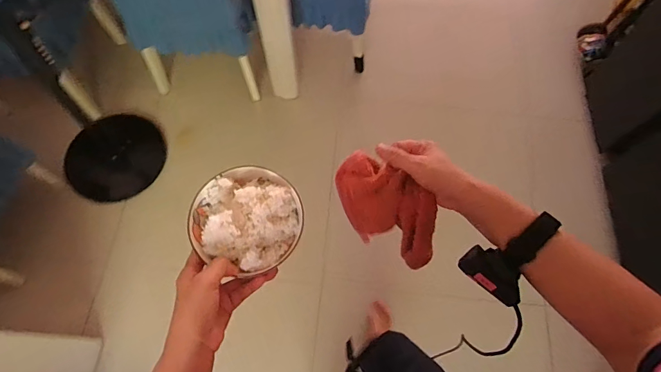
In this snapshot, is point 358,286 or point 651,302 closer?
point 651,302

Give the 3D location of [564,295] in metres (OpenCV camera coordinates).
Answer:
(0.236, 0.110, 0.388)

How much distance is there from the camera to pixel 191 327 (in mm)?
357

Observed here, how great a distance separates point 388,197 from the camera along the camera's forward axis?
48.2 cm

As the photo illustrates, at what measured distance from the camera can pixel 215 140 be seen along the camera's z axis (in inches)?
70.48

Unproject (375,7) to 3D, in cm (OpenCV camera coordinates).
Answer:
(26.0, -102.2, 220.8)

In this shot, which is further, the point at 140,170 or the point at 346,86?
the point at 346,86

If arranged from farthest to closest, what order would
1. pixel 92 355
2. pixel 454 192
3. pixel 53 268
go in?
pixel 53 268
pixel 92 355
pixel 454 192

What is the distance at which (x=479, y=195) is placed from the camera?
0.425 metres

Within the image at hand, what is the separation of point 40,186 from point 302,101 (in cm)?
107.8

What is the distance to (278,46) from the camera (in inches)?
56.94

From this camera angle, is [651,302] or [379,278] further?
[379,278]

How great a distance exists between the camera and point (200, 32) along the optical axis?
1442mm

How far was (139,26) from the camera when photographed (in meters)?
1.398

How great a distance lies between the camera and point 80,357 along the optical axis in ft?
3.943

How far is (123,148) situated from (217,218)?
4.496 feet

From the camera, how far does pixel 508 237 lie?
1.377 feet

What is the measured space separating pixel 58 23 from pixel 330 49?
1.069 metres

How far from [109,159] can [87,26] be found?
55.0 centimetres

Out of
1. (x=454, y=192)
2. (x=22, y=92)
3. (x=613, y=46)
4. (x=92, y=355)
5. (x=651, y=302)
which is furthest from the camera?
(x=613, y=46)

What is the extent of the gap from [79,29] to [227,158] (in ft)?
2.507

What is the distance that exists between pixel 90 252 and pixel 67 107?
1.814 ft

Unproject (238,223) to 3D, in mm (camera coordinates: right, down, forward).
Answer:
(-101, 41, 423)
